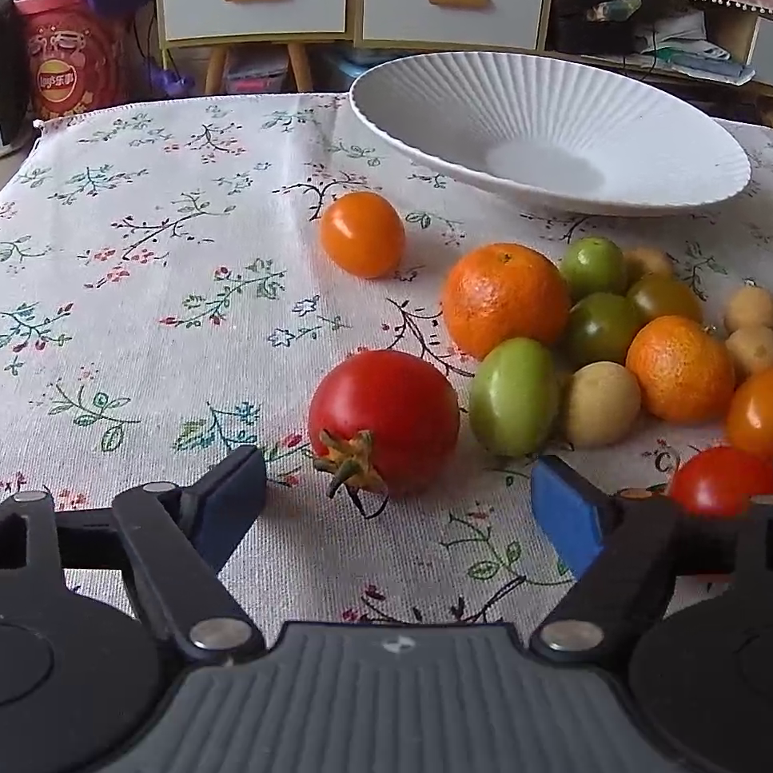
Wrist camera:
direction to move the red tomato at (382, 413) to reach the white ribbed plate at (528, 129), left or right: right
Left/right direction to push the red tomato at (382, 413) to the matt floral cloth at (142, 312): left.
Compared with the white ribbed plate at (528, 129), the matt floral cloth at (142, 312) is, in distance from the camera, closer.
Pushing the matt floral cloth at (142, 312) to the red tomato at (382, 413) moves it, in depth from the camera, closer
